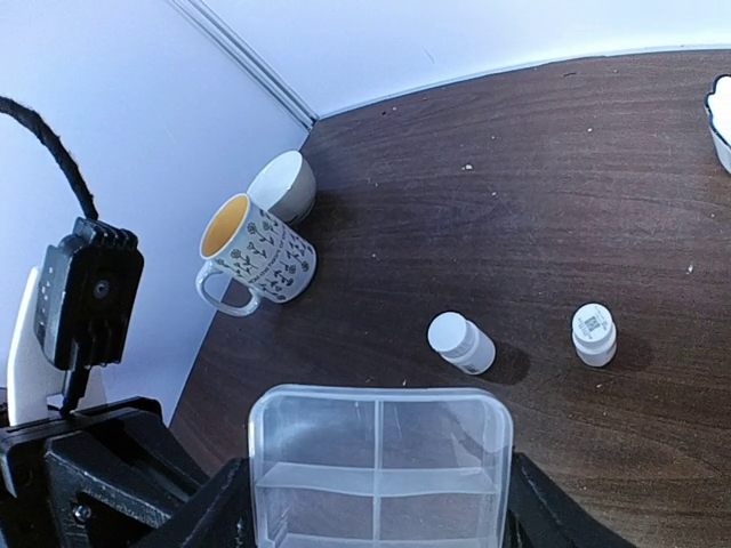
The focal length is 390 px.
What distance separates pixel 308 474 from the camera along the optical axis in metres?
0.084

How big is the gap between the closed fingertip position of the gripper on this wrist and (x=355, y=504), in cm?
1.1

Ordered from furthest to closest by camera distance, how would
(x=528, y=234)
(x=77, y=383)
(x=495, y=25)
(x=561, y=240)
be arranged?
(x=495, y=25)
(x=528, y=234)
(x=561, y=240)
(x=77, y=383)

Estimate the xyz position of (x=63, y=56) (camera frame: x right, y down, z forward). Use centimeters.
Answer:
(-46.2, -32.2, 38.9)

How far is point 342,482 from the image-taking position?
0.275 ft

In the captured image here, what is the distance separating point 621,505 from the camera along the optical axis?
179mm

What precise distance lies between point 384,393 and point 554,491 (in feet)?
0.152

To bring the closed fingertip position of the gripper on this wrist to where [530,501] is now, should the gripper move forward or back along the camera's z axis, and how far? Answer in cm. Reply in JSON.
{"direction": "back", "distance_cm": 1.9}

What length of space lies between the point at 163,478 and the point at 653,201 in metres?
0.370

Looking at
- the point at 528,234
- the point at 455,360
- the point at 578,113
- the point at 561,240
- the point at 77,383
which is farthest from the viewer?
the point at 578,113

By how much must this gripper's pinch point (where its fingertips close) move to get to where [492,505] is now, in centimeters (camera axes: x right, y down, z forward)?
(2.8, 0.3, -1.2)

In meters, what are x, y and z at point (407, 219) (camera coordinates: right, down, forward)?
(0.039, -0.056, 0.420)

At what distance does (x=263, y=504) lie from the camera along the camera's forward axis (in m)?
0.082

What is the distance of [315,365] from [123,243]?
0.294m

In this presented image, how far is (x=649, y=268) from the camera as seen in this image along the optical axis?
0.791 ft

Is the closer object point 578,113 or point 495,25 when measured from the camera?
point 578,113

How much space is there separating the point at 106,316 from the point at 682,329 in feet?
1.076

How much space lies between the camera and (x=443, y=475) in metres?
0.082

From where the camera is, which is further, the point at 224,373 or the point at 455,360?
the point at 224,373

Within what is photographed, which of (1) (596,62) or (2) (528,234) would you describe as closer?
(2) (528,234)

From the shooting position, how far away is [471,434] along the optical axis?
83mm

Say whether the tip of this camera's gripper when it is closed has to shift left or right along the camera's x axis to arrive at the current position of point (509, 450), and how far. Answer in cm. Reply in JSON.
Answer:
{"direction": "right", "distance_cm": 3.1}

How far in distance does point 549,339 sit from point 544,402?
0.048 m

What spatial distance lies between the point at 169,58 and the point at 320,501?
69.0cm

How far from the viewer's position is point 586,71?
14.50 inches

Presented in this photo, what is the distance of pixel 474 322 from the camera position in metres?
0.313

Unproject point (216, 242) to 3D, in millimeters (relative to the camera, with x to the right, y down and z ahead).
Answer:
(-182, -34, 432)
